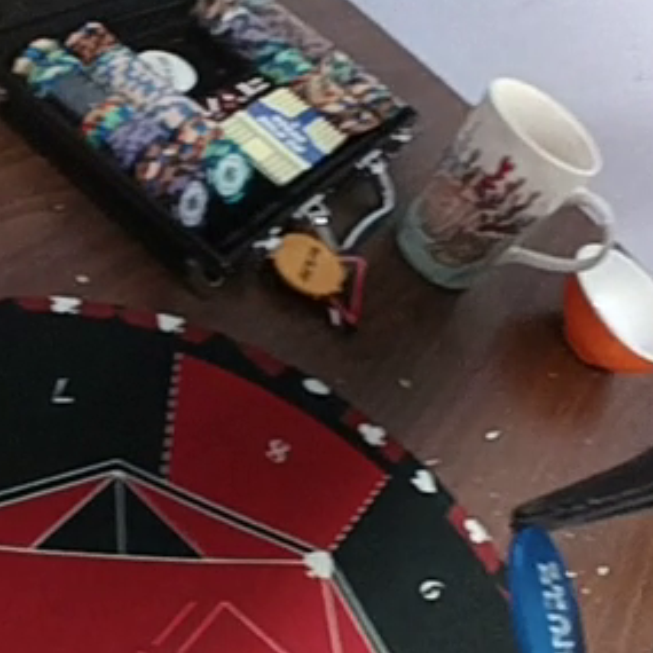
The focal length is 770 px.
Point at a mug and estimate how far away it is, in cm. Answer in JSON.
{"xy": [523, 161], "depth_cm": 47.6}
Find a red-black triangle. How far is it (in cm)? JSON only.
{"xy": [115, 523], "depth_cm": 32.6}
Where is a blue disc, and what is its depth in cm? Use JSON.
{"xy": [544, 596], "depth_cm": 16.6}
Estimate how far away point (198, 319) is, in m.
0.427
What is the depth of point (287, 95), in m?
0.559
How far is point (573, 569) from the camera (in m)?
0.463
